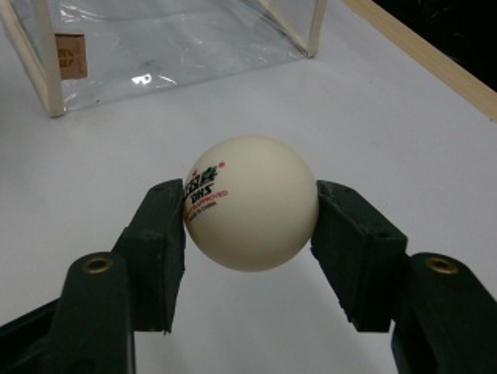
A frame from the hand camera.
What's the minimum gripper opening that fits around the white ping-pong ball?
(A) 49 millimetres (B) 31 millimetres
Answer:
B
